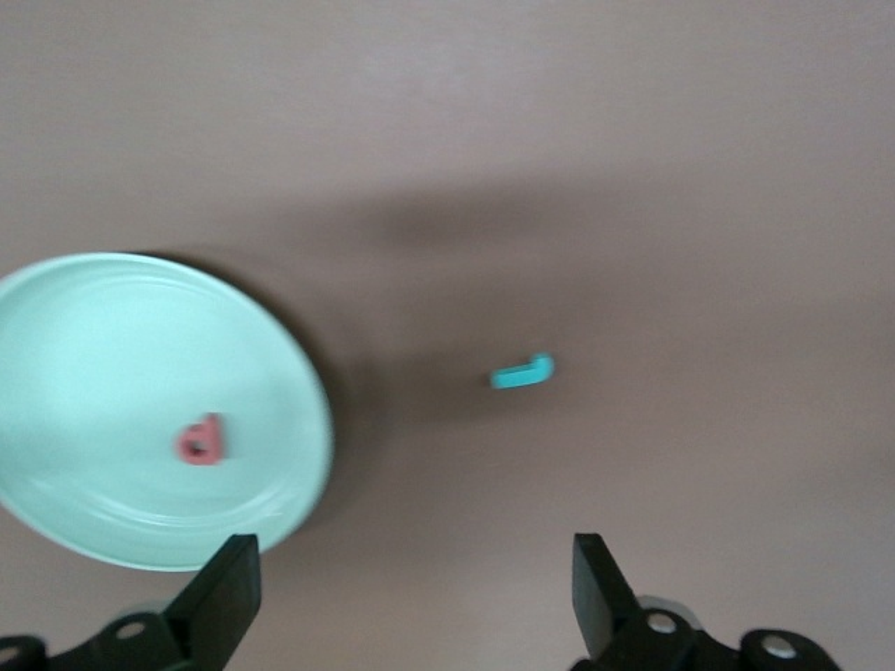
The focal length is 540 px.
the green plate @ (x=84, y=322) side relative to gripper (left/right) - left
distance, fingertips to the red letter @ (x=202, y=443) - 21.1 cm
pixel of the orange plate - no orange plate visible
